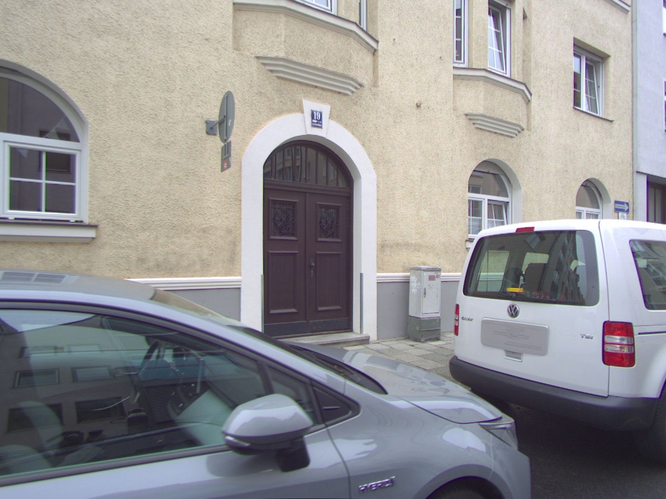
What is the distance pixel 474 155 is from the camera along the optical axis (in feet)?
27.2

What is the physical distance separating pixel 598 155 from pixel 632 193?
1.81m

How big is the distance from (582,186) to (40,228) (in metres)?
12.2

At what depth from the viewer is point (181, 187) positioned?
5.11 m

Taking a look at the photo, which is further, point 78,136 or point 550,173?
point 550,173

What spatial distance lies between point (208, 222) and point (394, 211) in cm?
322

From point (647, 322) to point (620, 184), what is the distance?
1032 cm

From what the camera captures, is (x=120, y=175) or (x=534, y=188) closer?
(x=120, y=175)

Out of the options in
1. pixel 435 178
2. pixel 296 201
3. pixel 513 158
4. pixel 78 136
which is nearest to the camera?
pixel 78 136

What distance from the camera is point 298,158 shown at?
8.91m

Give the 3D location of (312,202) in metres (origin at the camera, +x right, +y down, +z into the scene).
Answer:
(-0.33, -0.72, 6.51)

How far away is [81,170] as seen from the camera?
4.68 meters

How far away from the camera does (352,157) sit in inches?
259

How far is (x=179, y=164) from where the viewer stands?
5099 millimetres

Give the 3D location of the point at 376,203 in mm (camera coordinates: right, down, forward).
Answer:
(721, -727, 6862)

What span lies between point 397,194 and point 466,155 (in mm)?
1991

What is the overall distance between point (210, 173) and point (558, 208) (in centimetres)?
828

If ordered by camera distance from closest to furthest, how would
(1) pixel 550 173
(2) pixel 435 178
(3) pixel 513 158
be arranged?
(2) pixel 435 178, (3) pixel 513 158, (1) pixel 550 173

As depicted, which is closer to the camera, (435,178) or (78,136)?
(78,136)

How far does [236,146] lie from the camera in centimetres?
554

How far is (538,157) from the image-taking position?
9413mm

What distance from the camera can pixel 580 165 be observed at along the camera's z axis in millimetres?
10458

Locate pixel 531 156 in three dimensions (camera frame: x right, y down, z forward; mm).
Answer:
(4380, -1985, 9310)
